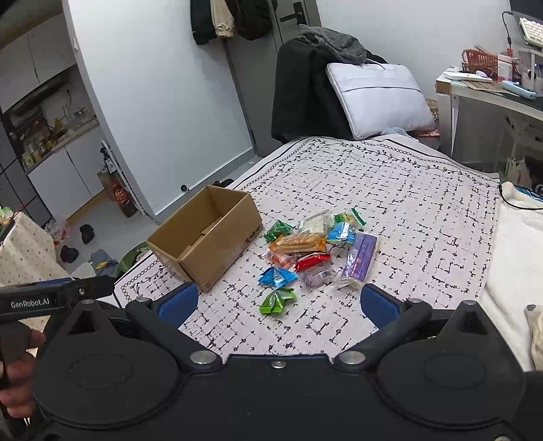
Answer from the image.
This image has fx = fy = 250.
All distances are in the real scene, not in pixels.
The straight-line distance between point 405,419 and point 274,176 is 70.7 centimeters.
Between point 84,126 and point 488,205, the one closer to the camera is point 488,205.
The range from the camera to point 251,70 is 144.0 centimeters.
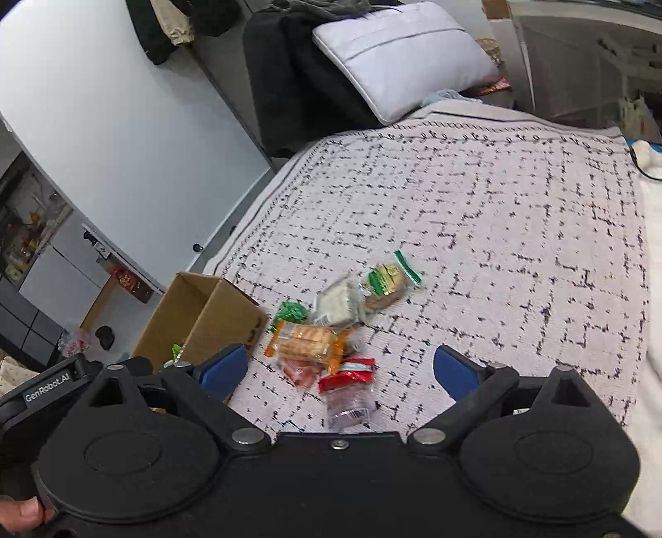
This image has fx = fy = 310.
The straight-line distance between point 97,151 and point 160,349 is 114.3 centimeters.
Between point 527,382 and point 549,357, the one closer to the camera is point 527,382.
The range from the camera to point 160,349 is 42.7 centimeters.
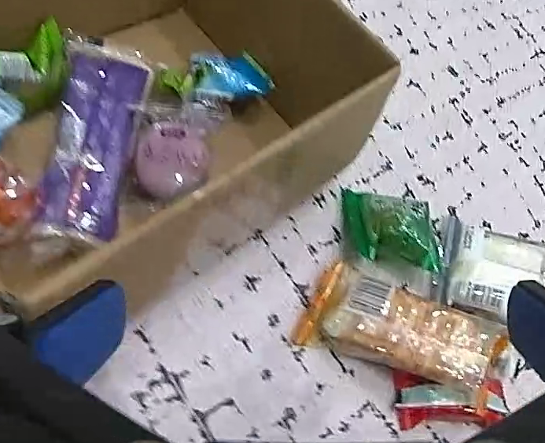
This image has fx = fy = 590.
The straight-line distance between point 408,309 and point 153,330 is 12.4 centimeters.
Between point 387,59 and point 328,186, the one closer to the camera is point 387,59.
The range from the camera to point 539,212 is 37.7 centimeters.
